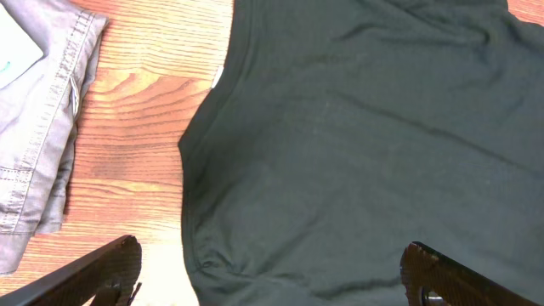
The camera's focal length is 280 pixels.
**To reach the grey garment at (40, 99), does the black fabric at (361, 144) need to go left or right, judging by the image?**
left

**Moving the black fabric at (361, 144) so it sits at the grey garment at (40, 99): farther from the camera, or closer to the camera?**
closer

